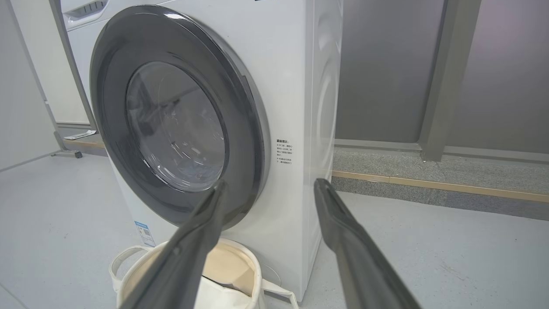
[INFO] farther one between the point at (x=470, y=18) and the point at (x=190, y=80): the point at (x=470, y=18)
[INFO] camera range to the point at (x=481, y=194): 90.1 cm
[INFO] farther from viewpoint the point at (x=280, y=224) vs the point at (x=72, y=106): the point at (x=72, y=106)
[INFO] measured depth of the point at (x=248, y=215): 50.3 cm
